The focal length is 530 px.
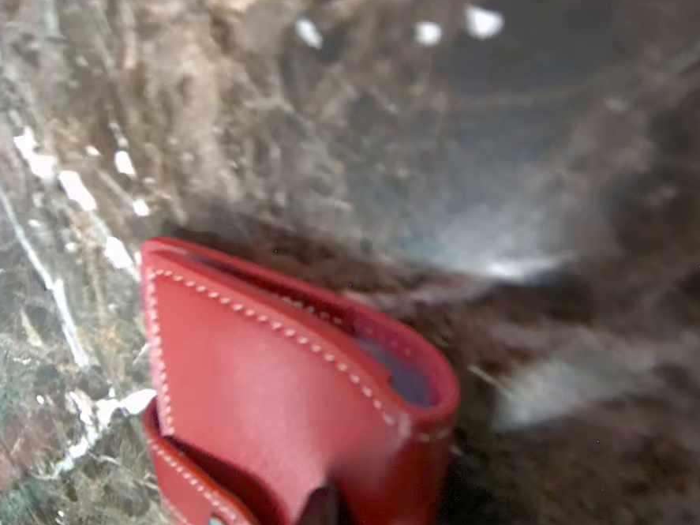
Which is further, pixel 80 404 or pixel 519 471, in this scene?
pixel 80 404

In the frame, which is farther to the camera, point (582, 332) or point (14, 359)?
point (14, 359)

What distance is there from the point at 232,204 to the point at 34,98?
7.6cm

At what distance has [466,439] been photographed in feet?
0.306

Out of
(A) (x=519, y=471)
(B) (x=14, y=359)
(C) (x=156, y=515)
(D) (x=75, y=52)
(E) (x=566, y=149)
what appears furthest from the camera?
(B) (x=14, y=359)

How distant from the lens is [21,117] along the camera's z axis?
152 mm

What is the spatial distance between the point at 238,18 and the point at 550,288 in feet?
0.216

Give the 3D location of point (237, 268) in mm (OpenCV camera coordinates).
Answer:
(-22, 1, 107)

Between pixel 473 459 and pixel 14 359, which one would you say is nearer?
pixel 473 459

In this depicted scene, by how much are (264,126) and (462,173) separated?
0.129 feet

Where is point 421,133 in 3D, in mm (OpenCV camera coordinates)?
(11, -18, 76)

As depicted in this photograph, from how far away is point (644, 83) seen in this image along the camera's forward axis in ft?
0.185

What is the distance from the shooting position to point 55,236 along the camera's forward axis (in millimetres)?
166

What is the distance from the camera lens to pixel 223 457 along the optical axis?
0.111 metres

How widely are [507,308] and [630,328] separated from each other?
0.66 inches

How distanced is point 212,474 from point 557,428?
7.1 centimetres

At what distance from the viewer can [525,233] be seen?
7.2cm

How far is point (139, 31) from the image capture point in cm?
10.7

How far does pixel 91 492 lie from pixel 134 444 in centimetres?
6.4

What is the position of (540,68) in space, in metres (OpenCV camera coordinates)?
(0.024, -0.022, 0.063)

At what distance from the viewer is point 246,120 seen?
9.8 centimetres

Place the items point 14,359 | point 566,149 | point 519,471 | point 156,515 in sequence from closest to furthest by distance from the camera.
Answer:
1. point 566,149
2. point 519,471
3. point 156,515
4. point 14,359

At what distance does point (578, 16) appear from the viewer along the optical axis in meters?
0.058
